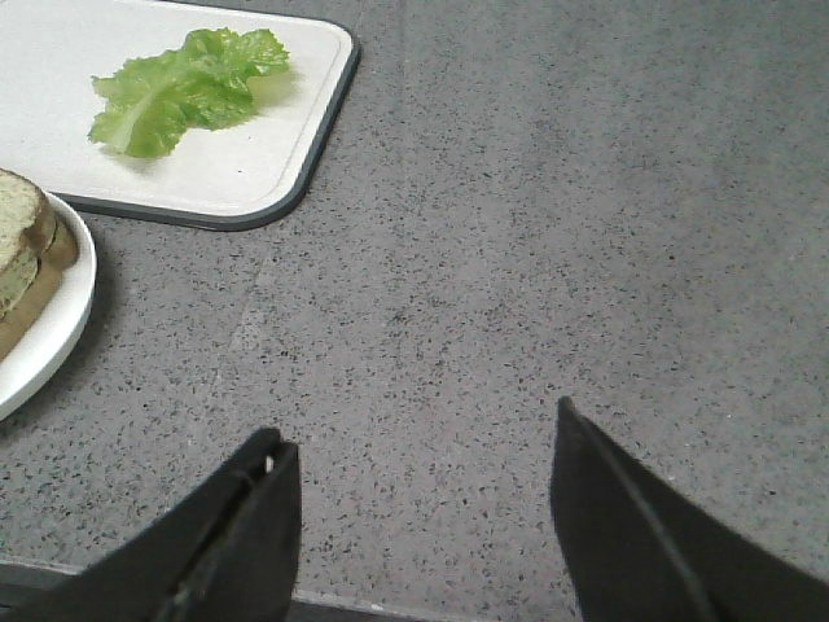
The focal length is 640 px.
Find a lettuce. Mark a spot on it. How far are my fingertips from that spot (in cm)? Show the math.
Where the fingertips would meet: at (426, 471), depth ≈ 11.7 cm
Lettuce: at (181, 90), depth ≈ 43.4 cm
Ahead = object depth − fingertip depth = 43.4 − 11.7 = 31.7 cm
Right of the fingertips ≈ -15.7 cm
Down from the fingertips ≈ -17.1 cm
Distance = √(ahead² + right² + down²) = √(31.7² + (-15.7)² + (-17.1)²) = 39.3 cm
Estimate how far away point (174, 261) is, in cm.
36.2
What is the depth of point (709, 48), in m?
0.54
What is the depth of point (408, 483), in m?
0.28
